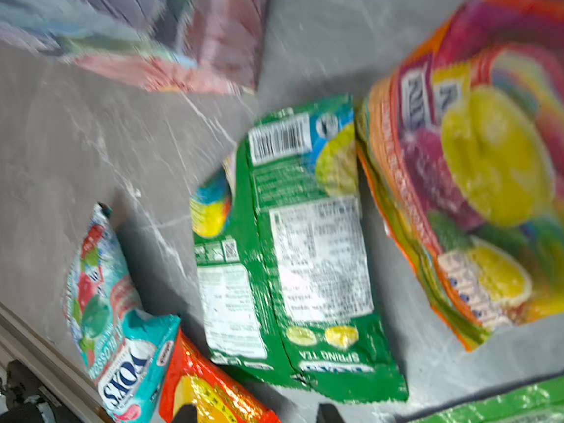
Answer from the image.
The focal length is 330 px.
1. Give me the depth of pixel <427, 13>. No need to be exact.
18 centimetres.
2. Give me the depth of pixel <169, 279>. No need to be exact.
27 centimetres.
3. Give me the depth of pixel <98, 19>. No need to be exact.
14 centimetres.
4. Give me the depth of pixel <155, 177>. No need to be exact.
28 centimetres.
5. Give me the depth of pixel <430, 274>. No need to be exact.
17 centimetres.
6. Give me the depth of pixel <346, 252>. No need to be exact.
17 centimetres.
